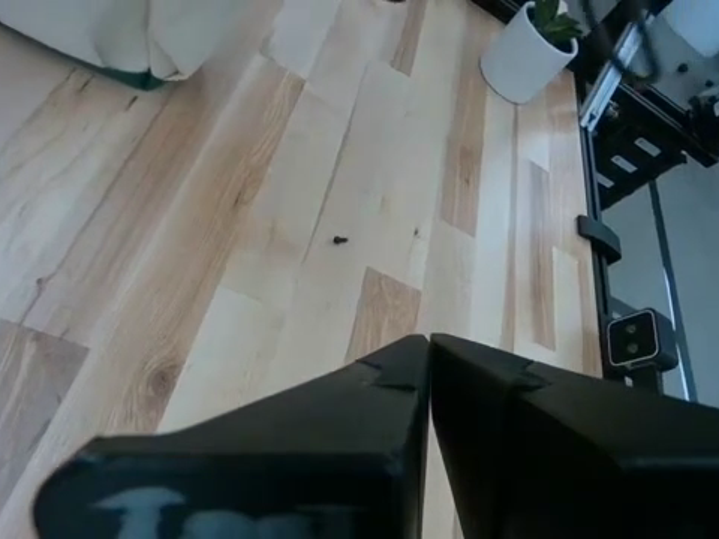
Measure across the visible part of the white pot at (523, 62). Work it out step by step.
Physical size: about 7.4 cm
Edges: (500, 33), (551, 80)
Apparent size = sqrt((551 - 500)^2 + (80 - 33)^2) = 69 px
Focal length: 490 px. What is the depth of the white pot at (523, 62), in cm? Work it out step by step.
Depth = focal length * physical size / apparent size = 490 * 7.4 / 69 = 52.6 cm
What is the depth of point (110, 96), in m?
0.30
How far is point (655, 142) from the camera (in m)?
0.70
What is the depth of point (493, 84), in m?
0.53
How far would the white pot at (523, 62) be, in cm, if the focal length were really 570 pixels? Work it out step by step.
Depth = focal length * physical size / apparent size = 570 * 7.4 / 69 = 61.1 cm
